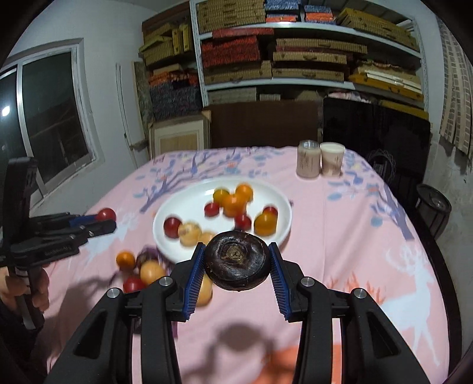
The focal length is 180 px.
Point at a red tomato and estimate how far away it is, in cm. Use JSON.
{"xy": [171, 224], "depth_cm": 30.1}
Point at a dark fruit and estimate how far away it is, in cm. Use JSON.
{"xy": [237, 259], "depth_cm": 10.5}
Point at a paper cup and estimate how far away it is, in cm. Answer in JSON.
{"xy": [332, 151], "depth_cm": 40.9}
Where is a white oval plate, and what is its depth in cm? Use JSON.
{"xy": [186, 204], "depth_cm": 39.3}
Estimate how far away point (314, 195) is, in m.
0.396
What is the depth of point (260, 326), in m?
0.179
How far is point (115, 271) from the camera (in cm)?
26.2
